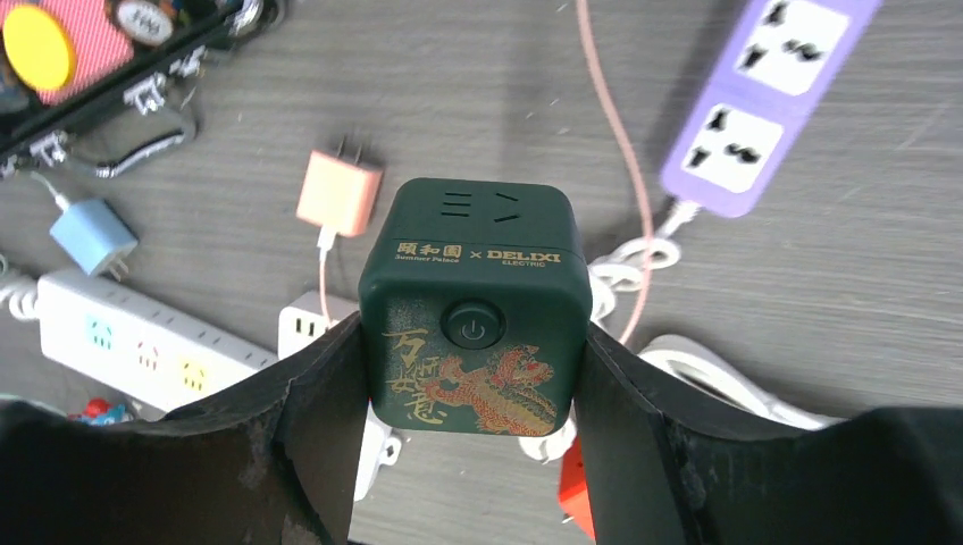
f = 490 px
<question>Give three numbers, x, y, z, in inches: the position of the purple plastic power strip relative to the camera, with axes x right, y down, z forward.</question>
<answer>5.5, -4.1, 8.6</answer>
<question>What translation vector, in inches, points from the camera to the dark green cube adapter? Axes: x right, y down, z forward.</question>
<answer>-0.1, 0.2, 4.5</answer>
